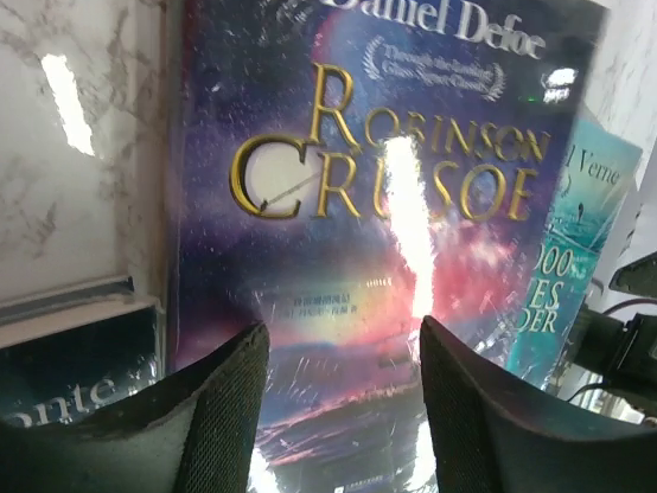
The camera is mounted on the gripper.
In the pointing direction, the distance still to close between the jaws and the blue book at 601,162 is 0.110m.
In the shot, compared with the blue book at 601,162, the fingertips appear lower.
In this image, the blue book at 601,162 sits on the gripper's right.
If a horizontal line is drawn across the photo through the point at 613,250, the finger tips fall below it.
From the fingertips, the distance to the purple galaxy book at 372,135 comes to 0.061m.
